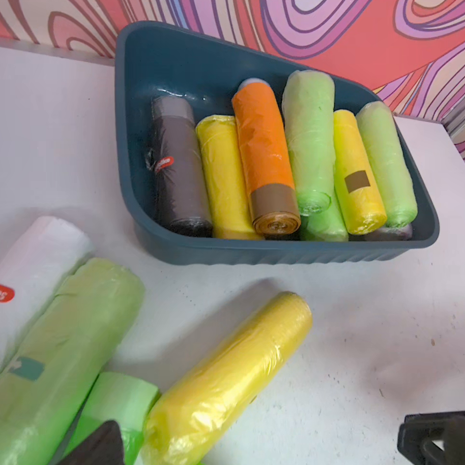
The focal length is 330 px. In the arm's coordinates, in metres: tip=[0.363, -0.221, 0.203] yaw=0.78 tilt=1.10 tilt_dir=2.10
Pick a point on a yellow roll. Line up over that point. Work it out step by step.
Yellow roll: pixel (196, 411)
Spot straight below the gripper: (181, 459)
Gap right in the picture ~ 0.005 m
Gap up in the picture ~ 0.026 m
Picture right, in the arm's axes = (cos(yaw), sin(yaw)) = (cos(0.78), sin(0.78)) = (0.711, 0.703)
Picture up, in the arm's axes = (-sin(yaw), cos(yaw)) = (-0.703, 0.711)
Move = gap right * picture right + gap up * picture up = 0.005 * (0.711, 0.703) + 0.026 * (-0.703, 0.711) = (-0.015, 0.022) m
Target = tip + move = (0.363, -0.221) + (-0.015, 0.022) = (0.348, -0.199) m
Length of the move = sqrt((-0.015)**2 + 0.022**2) = 0.027 m
Lined up to begin with (within 0.02 m)? 0.027 >= 0.02, so no
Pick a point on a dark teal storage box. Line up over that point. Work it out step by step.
Dark teal storage box: pixel (173, 60)
Spot straight below the gripper: (181, 459)
Gap right in the picture ~ -0.068 m
Gap up in the picture ~ 0.357 m
Picture right, in the arm's axes = (cos(yaw), sin(yaw)) = (cos(0.78), sin(0.78)) = (0.711, 0.703)
Picture up, in the arm's axes = (-sin(yaw), cos(yaw)) = (-0.703, 0.711)
Move = gap right * picture right + gap up * picture up = -0.068 * (0.711, 0.703) + 0.357 * (-0.703, 0.711) = (-0.299, 0.206) m
Target = tip + move = (0.363, -0.221) + (-0.299, 0.206) = (0.064, -0.015) m
Length of the move = sqrt((-0.299)**2 + 0.206**2) = 0.363 m
Lined up to begin with (within 0.02 m)? 0.363 >= 0.02, so no
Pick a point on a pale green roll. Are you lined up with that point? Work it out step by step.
Pale green roll: pixel (376, 119)
Spot straight below the gripper: (181, 459)
Gap right in the picture ~ 0.170 m
Gap up in the picture ~ 0.338 m
Picture right, in the arm's axes = (cos(yaw), sin(yaw)) = (cos(0.78), sin(0.78)) = (0.711, 0.703)
Picture up, in the arm's axes = (-sin(yaw), cos(yaw)) = (-0.703, 0.711)
Move = gap right * picture right + gap up * picture up = 0.170 * (0.711, 0.703) + 0.338 * (-0.703, 0.711) = (-0.117, 0.360) m
Target = tip + move = (0.363, -0.221) + (-0.117, 0.360) = (0.246, 0.139) m
Length of the move = sqrt((-0.117)**2 + 0.360**2) = 0.379 m
Lined up (within 0.02 m)? 0.379 >= 0.02, so no
